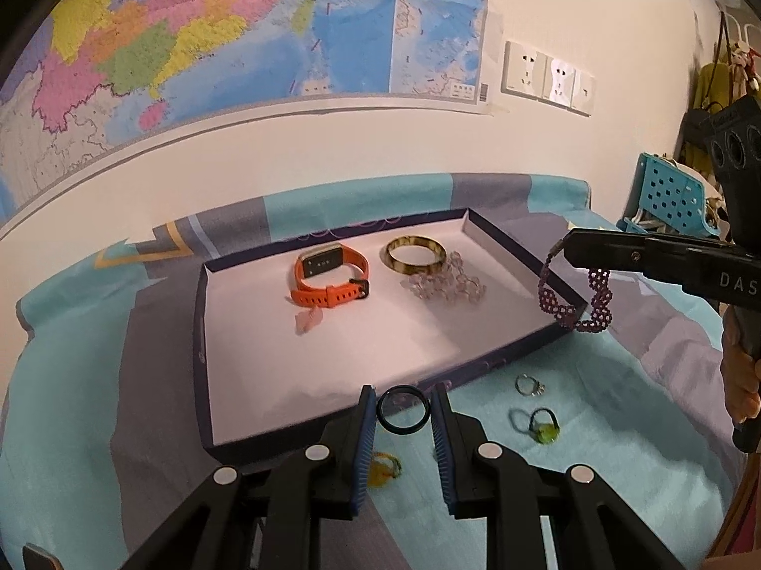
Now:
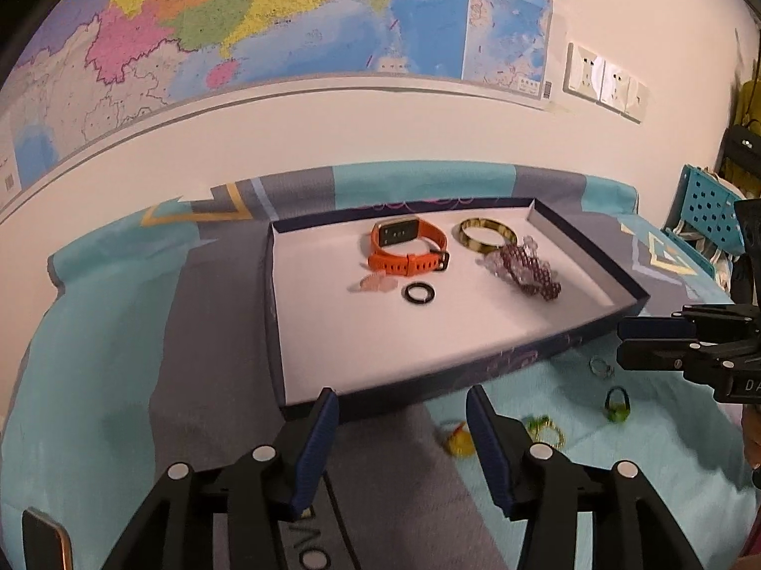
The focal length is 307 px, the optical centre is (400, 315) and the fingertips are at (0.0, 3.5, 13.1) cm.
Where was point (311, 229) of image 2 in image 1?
[240, 266]
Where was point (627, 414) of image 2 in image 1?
[556, 433]
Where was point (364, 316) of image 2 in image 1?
[286, 352]
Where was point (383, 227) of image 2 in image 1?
[306, 259]
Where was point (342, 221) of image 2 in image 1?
[269, 255]
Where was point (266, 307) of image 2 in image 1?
[195, 352]
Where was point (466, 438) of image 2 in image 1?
[376, 470]
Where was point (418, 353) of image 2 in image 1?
[335, 387]
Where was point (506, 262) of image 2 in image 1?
[433, 282]
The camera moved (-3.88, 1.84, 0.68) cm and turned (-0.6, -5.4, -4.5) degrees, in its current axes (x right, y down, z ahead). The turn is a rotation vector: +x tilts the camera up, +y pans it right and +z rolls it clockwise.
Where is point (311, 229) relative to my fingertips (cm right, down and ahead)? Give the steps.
In image 1: (240, 266)
Lens distortion: too large to triangulate
Depth by eye ≈ 26.3 cm
Right of the camera ≈ -8.1 cm
Down from the camera ≈ -7.9 cm
From the fingertips = (right, down, depth) - fingertips = (-8.1, -7.9, 26.3) - (0.0, 3.5, 13.1) = (-8.1, -11.4, 13.2) cm
Is that point where the fingertips would close? no
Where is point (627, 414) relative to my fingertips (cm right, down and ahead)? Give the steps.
In image 1: (556, 433)
Lens distortion: too large to triangulate
Depth by eye ≈ 15.3 cm
Right of the camera ≈ 14.8 cm
Down from the camera ≈ 6.5 cm
From the fingertips = (right, down, depth) - fingertips = (14.8, 6.5, 15.3) - (0.0, 3.5, 13.1) = (14.8, 3.0, 2.2) cm
Is that point where the fingertips would close? no
